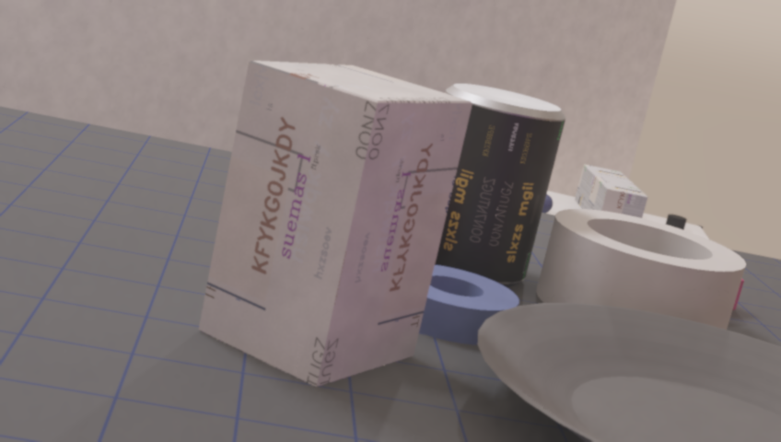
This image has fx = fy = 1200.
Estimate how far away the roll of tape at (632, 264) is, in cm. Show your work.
Physical size ≈ 11.2 cm
Opposite edges: (546, 252), (740, 281)
Size in the image = √((740 - 546)² + (281 - 252)²) = 196 px
Depth = focal length · physical size / size in the image = 1200 · 11.2 / 196 = 68.6 cm
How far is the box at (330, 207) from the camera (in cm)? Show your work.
Physical size ≈ 14.3 cm
Opposite edges: (292, 375), (363, 69)
Size in the image = √((363 - 292)² + (375 - 69)²) = 314 px
Depth = focal length · physical size / size in the image = 1200 · 14.3 / 314 = 54.6 cm
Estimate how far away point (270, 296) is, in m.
0.520
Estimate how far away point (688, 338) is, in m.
0.637
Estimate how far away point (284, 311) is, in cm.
51.6
